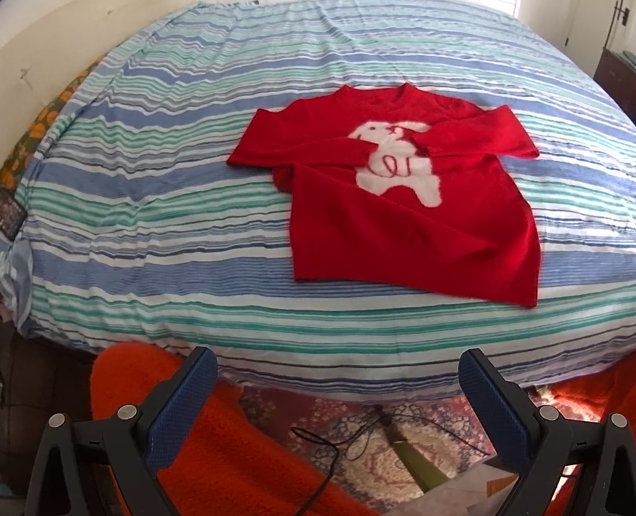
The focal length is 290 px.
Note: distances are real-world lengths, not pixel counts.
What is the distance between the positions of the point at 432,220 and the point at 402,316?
117 mm

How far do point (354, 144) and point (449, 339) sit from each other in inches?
12.13

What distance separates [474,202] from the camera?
33.7 cm

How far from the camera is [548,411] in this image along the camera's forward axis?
5.7 centimetres

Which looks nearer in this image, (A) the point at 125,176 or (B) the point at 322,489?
(B) the point at 322,489

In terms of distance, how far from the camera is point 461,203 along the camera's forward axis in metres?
0.338

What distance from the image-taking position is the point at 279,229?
0.357m

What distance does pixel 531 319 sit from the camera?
24.5cm

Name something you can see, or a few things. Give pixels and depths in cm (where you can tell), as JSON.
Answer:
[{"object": "striped bed cover", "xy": [161, 181], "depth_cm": 45.7}, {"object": "small red sweater", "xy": [401, 219], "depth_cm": 31.6}, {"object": "orange blanket", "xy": [265, 483]}]

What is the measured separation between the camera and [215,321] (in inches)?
11.64

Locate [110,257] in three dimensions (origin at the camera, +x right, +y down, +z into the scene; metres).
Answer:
(-0.335, -0.003, 0.382)

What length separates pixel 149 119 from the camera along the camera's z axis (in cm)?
54.4

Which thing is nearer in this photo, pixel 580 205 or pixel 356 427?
pixel 580 205

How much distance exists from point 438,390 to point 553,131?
535 millimetres

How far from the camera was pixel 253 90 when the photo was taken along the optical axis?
567 millimetres

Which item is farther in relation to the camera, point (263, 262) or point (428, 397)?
point (263, 262)

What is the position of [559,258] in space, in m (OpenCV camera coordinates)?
(0.303, -0.002, 0.273)

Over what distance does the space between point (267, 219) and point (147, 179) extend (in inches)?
11.57
